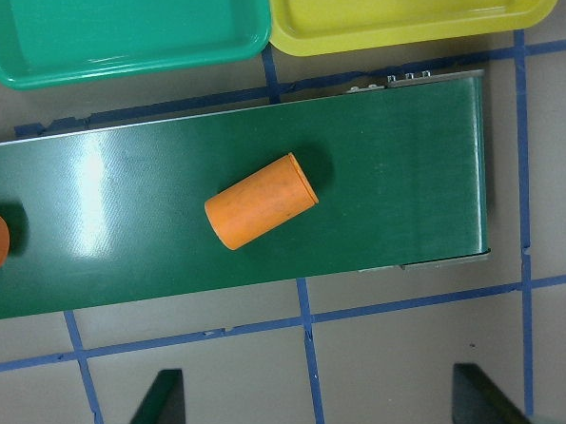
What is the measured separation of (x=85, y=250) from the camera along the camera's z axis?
37.7 cm

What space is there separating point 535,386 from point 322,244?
32.8 cm

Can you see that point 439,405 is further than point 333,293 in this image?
Yes

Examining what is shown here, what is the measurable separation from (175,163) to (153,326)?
7.85 inches

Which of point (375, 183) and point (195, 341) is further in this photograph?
point (195, 341)

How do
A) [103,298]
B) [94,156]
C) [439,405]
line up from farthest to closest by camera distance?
[439,405] > [103,298] > [94,156]

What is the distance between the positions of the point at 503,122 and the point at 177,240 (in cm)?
33.1

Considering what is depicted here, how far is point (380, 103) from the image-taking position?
357mm

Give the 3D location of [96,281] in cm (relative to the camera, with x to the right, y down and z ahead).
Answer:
(-16.1, 6.1, 38.2)

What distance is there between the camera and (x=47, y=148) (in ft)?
1.177

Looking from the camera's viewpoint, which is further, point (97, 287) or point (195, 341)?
point (195, 341)

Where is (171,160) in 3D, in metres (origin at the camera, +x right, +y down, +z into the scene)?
(-0.091, -0.043, 0.364)

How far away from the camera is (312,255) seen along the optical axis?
0.383 m

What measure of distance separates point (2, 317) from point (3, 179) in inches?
4.82

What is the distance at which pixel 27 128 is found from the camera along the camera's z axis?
0.422m

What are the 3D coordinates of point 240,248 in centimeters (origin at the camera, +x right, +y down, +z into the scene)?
(-3.7, 3.2, 38.1)

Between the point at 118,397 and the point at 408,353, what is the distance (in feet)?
1.065

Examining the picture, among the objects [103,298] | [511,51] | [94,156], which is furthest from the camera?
[511,51]

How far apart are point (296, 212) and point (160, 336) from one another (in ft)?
0.748

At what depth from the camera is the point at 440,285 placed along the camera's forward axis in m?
0.469

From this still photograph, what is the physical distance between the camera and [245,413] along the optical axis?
0.496 metres

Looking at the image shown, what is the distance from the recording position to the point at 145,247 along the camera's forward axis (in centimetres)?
37.8

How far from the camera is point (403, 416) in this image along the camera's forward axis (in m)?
0.503
